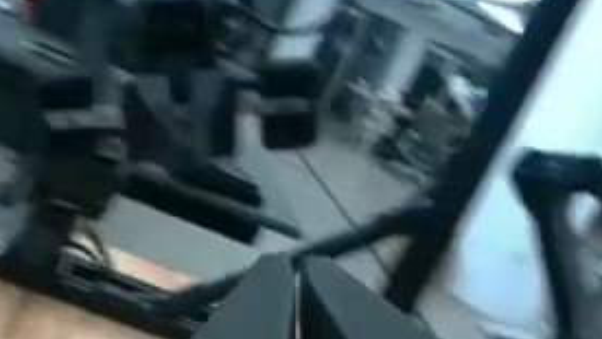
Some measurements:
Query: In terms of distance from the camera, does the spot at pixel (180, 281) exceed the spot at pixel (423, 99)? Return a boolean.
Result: False
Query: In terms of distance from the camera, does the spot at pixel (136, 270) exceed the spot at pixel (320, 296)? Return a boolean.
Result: True
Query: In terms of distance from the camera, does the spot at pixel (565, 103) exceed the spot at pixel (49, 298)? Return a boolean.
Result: True
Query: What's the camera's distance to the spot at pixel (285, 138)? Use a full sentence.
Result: Relative to the camera, the spot at pixel (285, 138) sits at a depth of 19.0 in.
